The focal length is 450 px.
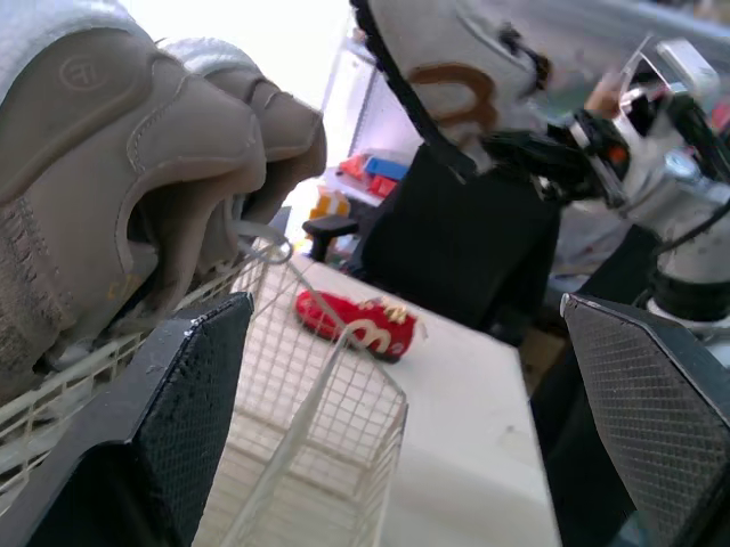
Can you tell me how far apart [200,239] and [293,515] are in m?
0.250

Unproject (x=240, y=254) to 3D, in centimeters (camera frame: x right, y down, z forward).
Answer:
(-7.0, -1.0, 24.6)

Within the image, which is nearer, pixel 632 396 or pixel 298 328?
pixel 632 396

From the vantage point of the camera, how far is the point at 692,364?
0.065m

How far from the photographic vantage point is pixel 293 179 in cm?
24.9

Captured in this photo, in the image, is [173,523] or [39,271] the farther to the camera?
[39,271]

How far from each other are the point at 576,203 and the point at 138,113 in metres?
0.302

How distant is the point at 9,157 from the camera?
0.131 meters

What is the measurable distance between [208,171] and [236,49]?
0.116 metres

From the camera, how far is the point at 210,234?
0.709 ft

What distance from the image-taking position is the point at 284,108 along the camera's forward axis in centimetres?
21.9

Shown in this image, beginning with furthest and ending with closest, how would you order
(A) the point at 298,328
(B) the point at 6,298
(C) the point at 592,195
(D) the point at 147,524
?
(A) the point at 298,328, (C) the point at 592,195, (B) the point at 6,298, (D) the point at 147,524

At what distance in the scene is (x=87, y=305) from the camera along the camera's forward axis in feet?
0.469

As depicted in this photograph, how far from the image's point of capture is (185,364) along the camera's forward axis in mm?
68

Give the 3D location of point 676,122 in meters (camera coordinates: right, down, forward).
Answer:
(0.188, -0.092, 0.271)

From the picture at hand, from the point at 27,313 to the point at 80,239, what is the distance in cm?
2.7

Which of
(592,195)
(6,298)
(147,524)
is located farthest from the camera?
(592,195)

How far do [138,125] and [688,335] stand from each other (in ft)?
0.505

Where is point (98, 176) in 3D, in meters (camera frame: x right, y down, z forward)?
(-0.083, -0.030, 0.137)

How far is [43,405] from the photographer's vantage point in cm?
14.9

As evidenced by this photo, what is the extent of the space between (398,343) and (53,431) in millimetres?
448

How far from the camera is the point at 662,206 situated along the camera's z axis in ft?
0.992

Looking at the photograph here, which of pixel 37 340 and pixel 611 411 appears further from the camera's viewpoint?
pixel 37 340
